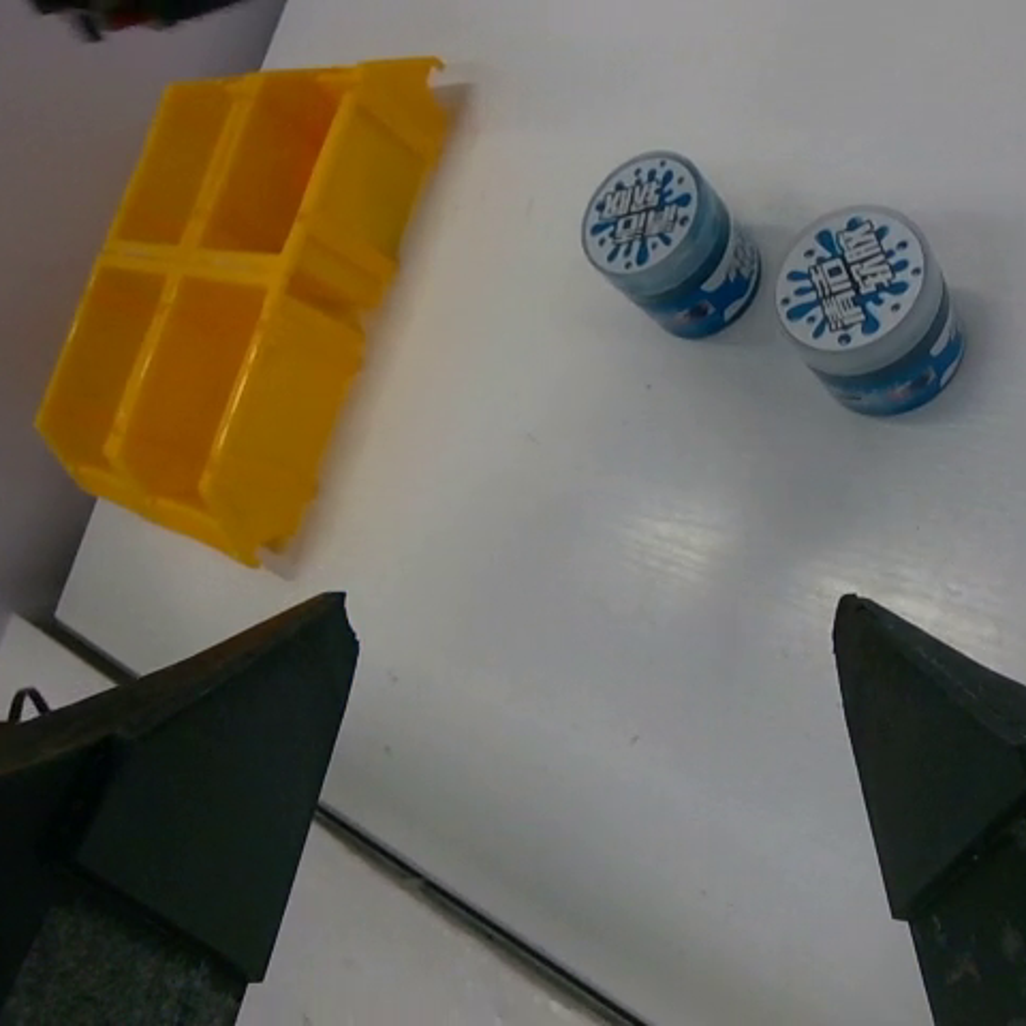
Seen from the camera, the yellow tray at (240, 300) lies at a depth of 56 cm.
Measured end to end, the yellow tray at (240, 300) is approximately 34 cm.
